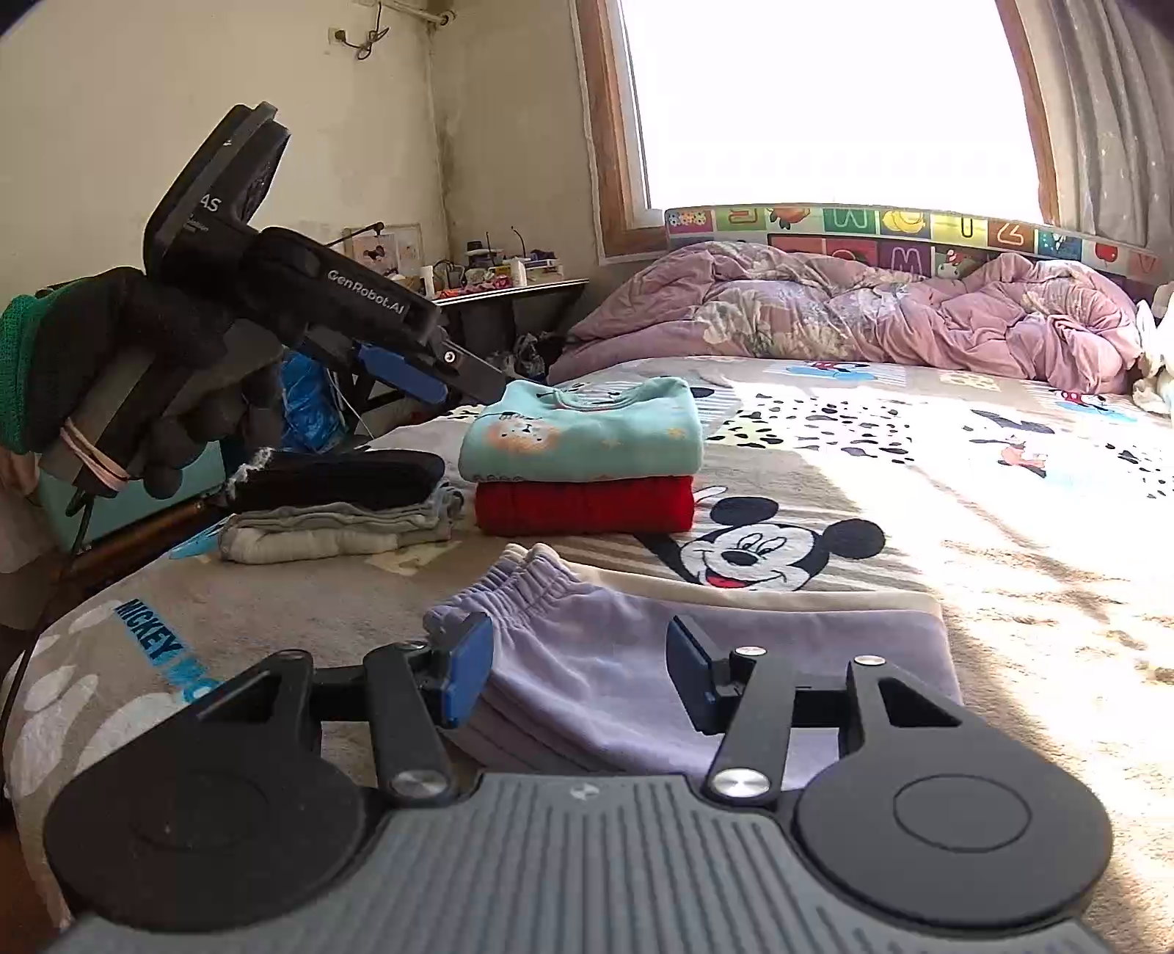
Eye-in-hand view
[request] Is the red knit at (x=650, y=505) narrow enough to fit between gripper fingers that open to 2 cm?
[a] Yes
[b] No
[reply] b
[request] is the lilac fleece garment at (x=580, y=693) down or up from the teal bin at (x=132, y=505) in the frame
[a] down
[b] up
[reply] a
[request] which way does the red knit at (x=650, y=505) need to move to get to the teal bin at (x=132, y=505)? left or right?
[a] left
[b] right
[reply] a
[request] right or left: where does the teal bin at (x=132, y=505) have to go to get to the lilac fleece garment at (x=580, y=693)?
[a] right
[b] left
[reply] a
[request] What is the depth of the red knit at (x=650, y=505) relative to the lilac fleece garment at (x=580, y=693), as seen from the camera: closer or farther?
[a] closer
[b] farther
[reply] b
